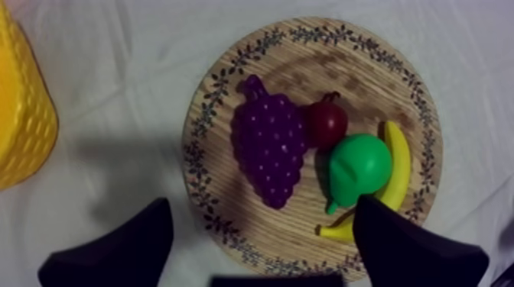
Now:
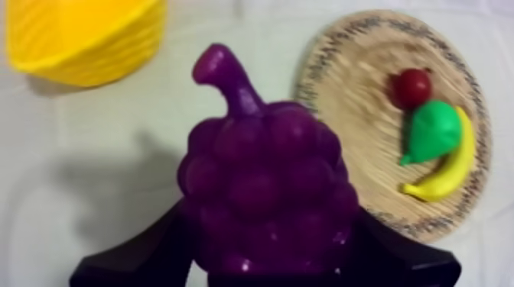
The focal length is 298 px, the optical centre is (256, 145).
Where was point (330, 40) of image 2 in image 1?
[215, 82]
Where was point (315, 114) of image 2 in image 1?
[205, 174]
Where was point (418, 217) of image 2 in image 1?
[343, 257]
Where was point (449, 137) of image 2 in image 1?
[365, 179]
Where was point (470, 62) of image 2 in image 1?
[412, 54]
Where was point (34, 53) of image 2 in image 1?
out of view
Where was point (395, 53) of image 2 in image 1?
[302, 71]
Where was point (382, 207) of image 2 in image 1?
[294, 256]
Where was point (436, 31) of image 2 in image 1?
[359, 28]
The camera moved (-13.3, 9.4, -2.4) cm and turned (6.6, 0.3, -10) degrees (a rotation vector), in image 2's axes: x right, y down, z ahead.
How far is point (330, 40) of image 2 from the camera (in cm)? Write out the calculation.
Same point in image 1: (215, 82)
Lens distortion: too large to triangulate
Depth: about 35.4 cm
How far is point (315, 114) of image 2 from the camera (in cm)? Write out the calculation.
Same point in image 1: (205, 174)
Lens distortion: small
Corrected for the turn = (205, 174) rotated by (-6.6, -0.3, 10) degrees = (195, 199)
Shift in x = 195 - 315 = -120 px
Pixels from centre = 195 - 256 = -61 px
Depth = (focal length * move right - pixels from centre * move ahead) / shift = (298 * (-13.3) - (-61) * (-2.4)) / (-120) = (-3963.4 - 146.4) / (-120) = -4109.8 / (-120) = 34.2 cm
